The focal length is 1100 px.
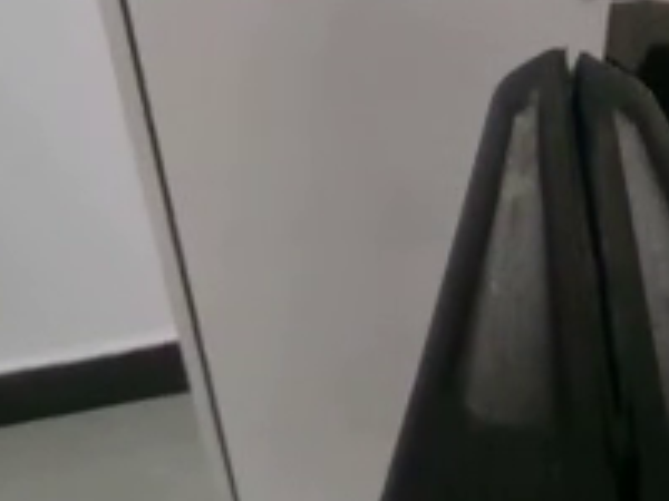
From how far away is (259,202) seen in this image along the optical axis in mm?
556

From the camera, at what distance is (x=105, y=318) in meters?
0.98

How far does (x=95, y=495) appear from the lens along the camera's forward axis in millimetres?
992

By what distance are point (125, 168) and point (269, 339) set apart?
0.931 ft

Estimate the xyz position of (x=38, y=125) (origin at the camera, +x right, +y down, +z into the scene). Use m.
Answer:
(-0.212, -0.093, 0.821)

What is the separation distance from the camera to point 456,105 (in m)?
0.54

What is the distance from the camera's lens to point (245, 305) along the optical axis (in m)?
0.61

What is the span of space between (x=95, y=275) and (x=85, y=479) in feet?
0.62

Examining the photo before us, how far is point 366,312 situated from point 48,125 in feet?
1.04

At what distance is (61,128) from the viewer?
827 mm

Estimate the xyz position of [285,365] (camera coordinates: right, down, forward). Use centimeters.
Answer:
(-2.6, 6.6, 65.5)

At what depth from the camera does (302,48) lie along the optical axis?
49.5 cm

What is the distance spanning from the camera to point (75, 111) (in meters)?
0.82

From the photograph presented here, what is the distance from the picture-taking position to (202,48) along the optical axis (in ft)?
1.59

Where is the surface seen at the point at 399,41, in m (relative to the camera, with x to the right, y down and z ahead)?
(0.031, -0.097, 0.504)

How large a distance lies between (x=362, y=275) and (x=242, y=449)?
157 millimetres
